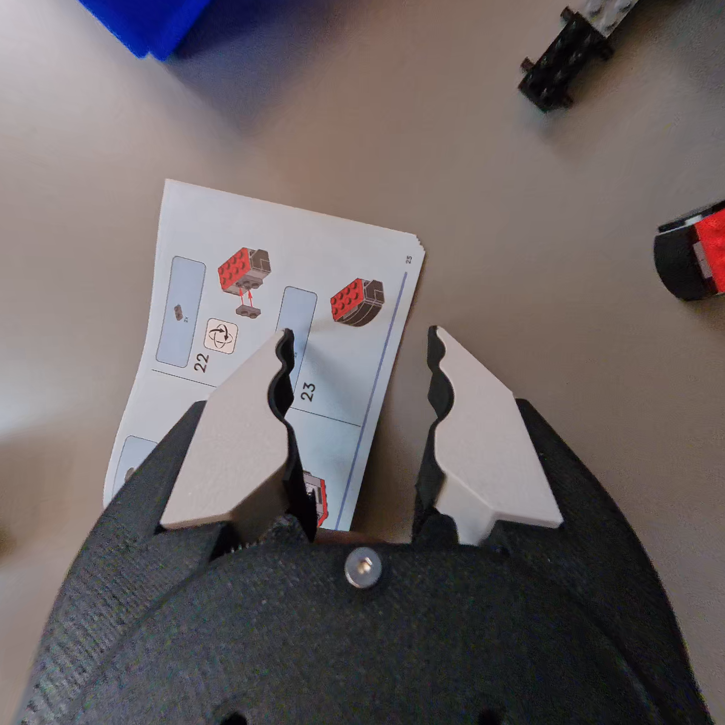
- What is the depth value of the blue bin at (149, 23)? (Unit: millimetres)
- 111 mm
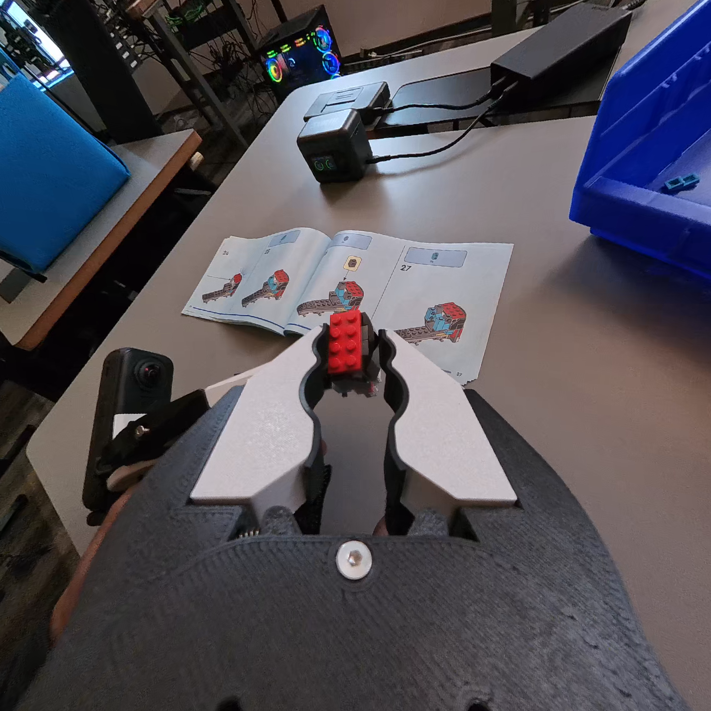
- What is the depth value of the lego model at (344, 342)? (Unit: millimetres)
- 143 mm
